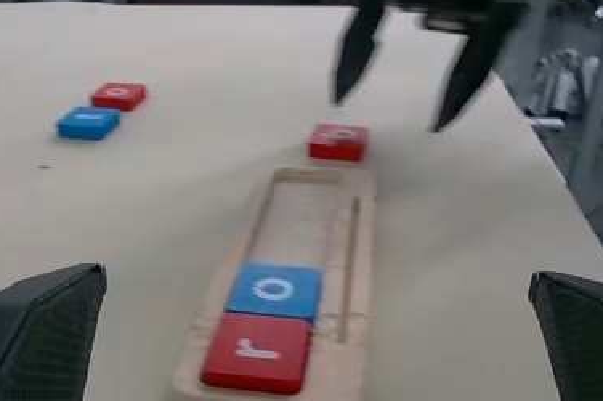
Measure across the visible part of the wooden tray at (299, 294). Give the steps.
True size ~ 6.3 cm
Opposite edges: (210, 286), (369, 301)
Size in the image = sqrt((369 - 210)**2 + (301 - 286)**2) = 160 px
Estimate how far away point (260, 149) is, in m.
0.390
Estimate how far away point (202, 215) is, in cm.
32.7
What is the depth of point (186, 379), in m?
0.215
